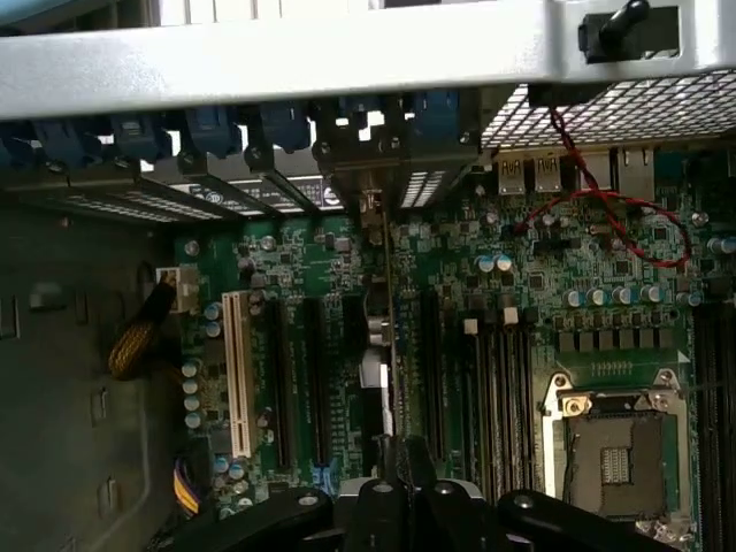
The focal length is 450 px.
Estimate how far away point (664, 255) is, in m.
0.24
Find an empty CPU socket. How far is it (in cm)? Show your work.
Pixel: (615, 454)
Edge pixels: (543, 449), (687, 443)
Apparent size = sqrt((687 - 543)^2 + (449 - 443)^2) = 144 px
Real size: about 7.7 cm
Distance = focal length * real size / apparent size = 450 * 7.7 / 144 = 24.1 cm
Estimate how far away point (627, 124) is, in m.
0.18
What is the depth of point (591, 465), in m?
0.24
